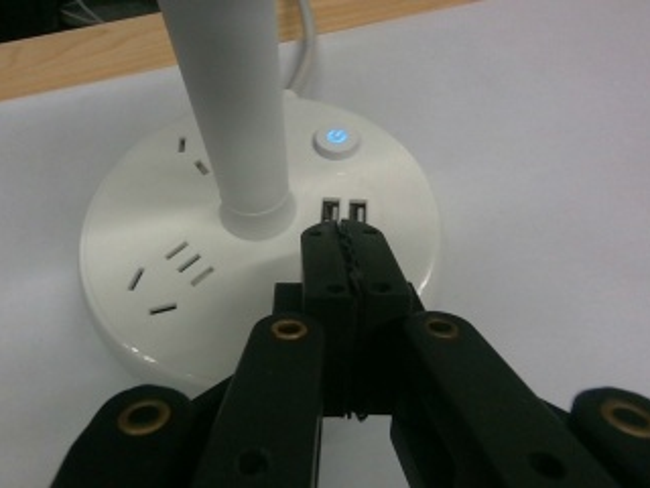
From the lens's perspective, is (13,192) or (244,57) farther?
(13,192)

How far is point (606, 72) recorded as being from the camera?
0.754 ft

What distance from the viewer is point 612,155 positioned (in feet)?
0.649

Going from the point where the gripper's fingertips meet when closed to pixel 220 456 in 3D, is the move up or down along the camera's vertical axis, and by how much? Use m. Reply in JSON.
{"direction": "down", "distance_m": 0.016}

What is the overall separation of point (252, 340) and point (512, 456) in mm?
39

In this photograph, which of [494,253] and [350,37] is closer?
[494,253]

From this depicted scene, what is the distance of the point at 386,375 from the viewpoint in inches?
3.25

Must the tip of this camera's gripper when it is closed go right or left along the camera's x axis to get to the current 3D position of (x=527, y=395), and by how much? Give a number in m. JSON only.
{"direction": "right", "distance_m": 0.025}

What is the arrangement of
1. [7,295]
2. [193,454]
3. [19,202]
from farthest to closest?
[19,202], [7,295], [193,454]

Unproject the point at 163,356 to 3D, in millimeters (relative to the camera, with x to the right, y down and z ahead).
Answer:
(-43, 30, 115)

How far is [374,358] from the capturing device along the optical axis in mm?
82

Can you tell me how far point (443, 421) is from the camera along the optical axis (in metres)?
0.061

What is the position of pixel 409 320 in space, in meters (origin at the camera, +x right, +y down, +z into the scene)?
(0.015, 0.013, 0.078)

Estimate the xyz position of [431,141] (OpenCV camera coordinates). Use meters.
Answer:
(0.048, -0.046, 0.202)

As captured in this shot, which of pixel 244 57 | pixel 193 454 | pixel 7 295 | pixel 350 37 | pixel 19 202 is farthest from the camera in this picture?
pixel 350 37

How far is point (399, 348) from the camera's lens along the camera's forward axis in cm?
7.7

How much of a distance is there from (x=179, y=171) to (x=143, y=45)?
181mm

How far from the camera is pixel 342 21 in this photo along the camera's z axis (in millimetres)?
288

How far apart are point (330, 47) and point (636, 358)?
0.199 metres

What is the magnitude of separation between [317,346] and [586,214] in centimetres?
15.5

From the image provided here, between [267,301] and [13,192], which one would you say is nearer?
[267,301]

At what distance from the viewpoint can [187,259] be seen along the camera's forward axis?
13.1 cm

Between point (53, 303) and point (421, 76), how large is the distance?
0.197 meters

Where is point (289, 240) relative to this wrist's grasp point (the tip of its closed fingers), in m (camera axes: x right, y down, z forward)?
(-0.013, -0.008, 0.022)

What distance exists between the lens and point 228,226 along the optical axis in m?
0.135

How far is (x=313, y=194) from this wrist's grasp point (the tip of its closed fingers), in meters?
0.040

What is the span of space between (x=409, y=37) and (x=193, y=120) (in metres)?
0.143
